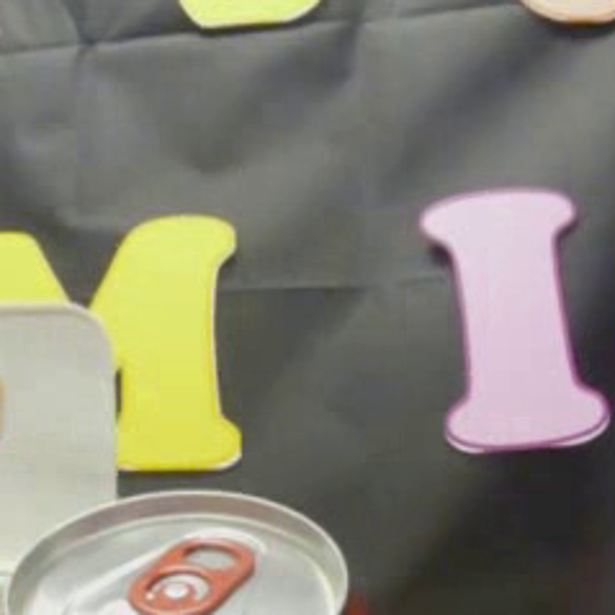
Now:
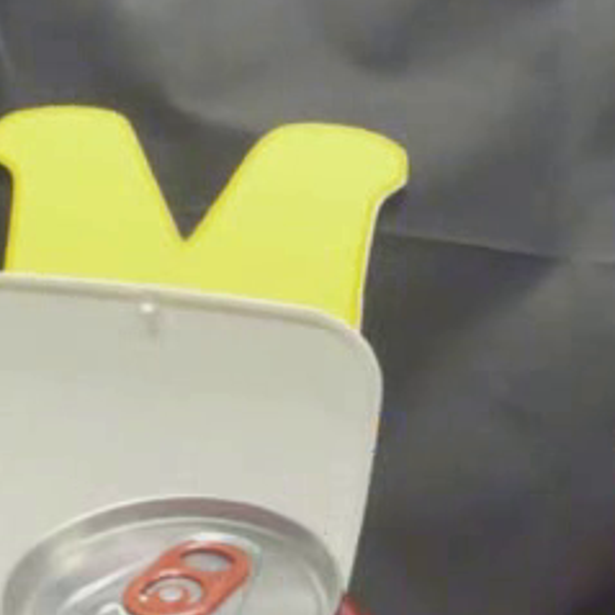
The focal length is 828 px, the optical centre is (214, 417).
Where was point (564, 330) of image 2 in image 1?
[379, 340]
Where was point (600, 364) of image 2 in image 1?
[412, 361]
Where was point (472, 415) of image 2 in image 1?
[313, 418]
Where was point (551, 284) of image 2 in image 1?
[364, 306]
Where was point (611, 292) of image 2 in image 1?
[413, 303]
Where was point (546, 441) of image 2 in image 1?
[373, 430]
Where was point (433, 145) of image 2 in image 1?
[257, 217]
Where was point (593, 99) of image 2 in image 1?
[382, 154]
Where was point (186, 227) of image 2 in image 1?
[81, 308]
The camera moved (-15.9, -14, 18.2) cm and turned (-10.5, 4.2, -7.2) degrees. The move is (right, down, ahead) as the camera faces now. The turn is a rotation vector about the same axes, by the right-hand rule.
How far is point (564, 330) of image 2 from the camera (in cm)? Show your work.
Same point in image 1: (379, 340)
Lens distortion: too large to triangulate
Depth ≈ 62.2 cm
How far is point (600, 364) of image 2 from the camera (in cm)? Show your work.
Same point in image 1: (412, 361)
Lens distortion: too large to triangulate
Depth ≈ 61.4 cm
